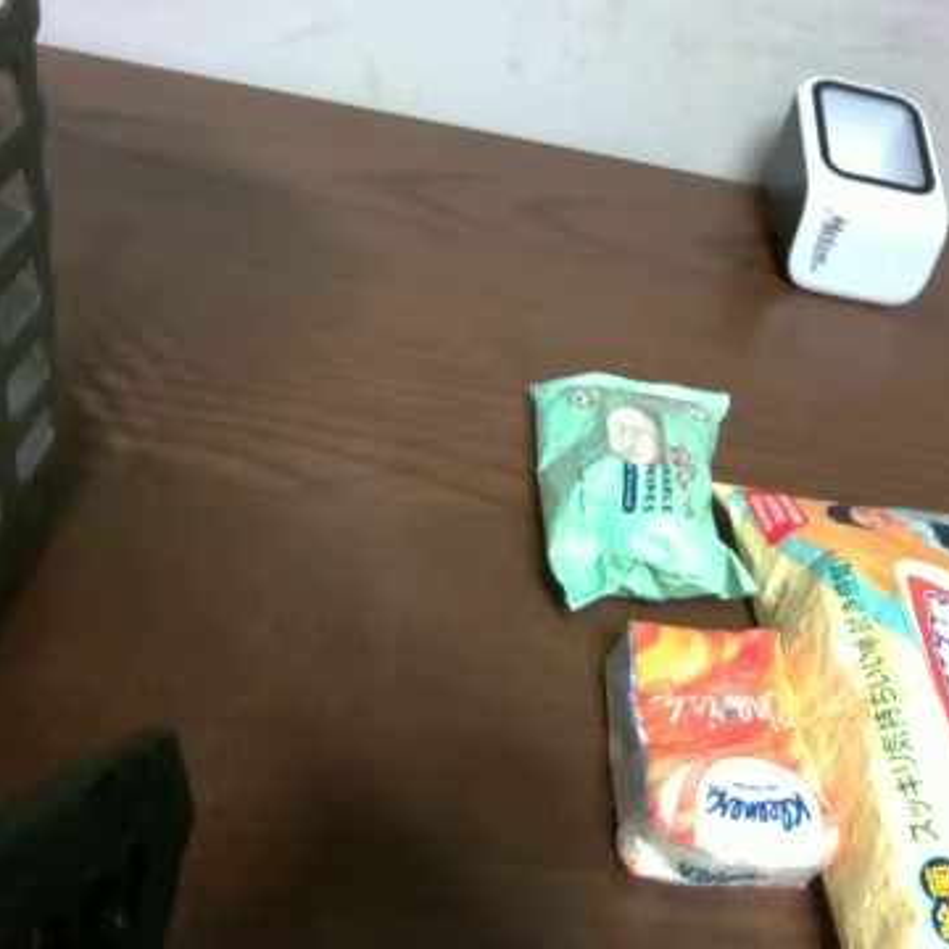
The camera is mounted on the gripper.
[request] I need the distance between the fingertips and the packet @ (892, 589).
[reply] approx. 19.2 centimeters
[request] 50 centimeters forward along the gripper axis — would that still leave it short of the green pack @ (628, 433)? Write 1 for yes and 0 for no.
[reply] 0
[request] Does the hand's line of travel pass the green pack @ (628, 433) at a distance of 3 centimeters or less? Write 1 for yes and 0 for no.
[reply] 0
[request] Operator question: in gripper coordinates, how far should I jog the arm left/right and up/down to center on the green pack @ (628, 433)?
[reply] right by 1.4 centimeters; down by 5.3 centimeters
